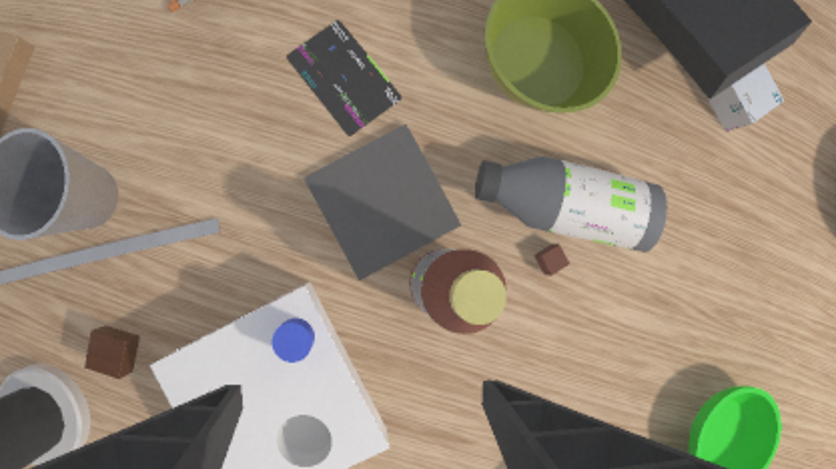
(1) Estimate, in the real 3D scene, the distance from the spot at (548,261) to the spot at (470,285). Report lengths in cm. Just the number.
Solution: 15.3
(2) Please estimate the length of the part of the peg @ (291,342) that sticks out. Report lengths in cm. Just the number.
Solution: 2.9
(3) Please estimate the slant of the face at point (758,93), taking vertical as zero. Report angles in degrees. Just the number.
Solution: 90
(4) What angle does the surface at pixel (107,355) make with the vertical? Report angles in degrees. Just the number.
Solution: 90
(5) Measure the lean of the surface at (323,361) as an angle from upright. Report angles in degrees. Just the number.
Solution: 90
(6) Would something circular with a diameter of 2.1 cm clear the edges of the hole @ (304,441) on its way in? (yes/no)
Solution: yes
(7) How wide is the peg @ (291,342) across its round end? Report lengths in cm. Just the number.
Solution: 2.7
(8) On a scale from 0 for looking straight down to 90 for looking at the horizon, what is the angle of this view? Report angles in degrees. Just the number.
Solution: 6
